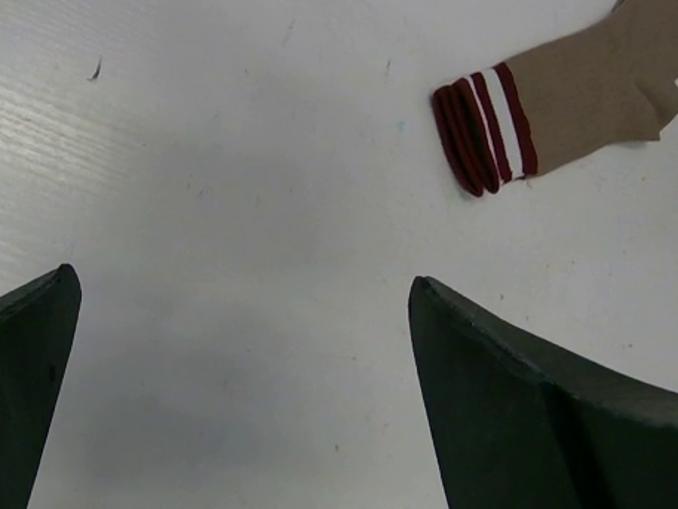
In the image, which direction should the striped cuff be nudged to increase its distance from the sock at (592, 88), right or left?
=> left
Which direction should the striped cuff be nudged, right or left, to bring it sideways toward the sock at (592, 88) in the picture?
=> right
